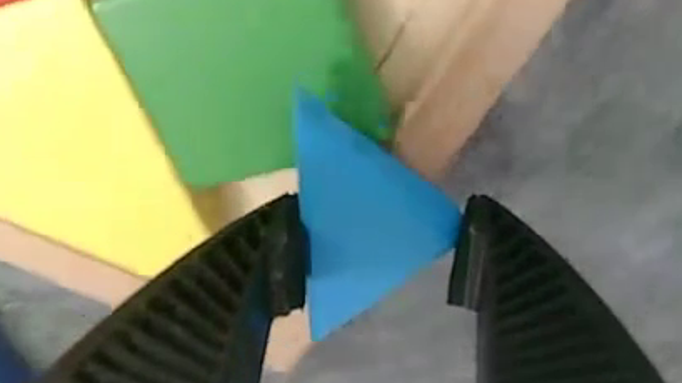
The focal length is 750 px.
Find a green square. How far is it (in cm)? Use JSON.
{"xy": [235, 54], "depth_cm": 11.2}
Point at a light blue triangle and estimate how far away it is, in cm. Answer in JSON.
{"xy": [356, 187], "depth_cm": 11.3}
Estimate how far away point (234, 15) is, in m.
0.108
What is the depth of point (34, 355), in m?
0.166
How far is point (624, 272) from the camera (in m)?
0.142
